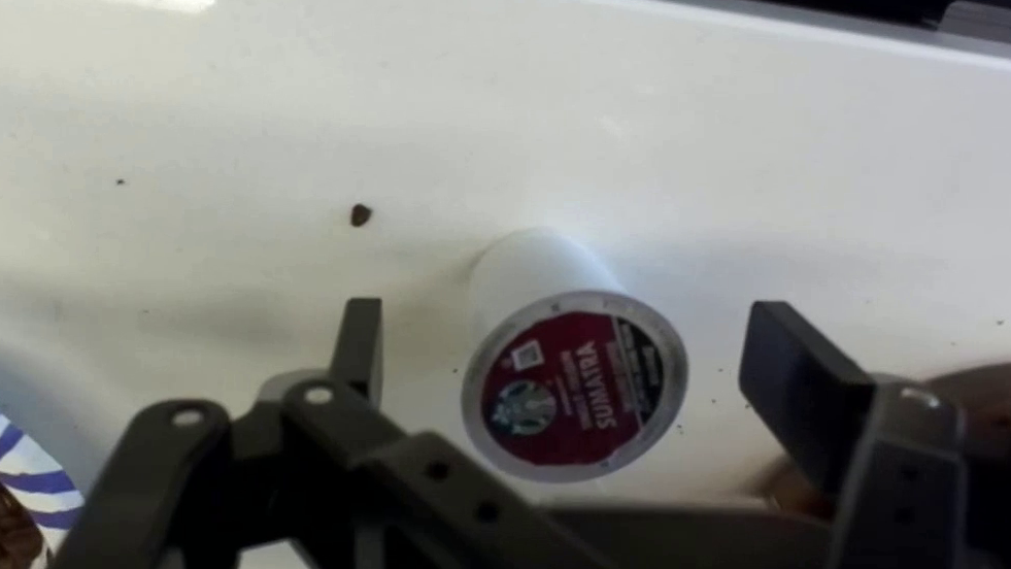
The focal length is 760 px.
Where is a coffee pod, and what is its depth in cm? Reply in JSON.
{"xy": [574, 386], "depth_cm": 16.2}
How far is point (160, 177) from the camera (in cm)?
18.1
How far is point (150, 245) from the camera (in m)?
0.188
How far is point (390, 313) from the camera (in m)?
0.202
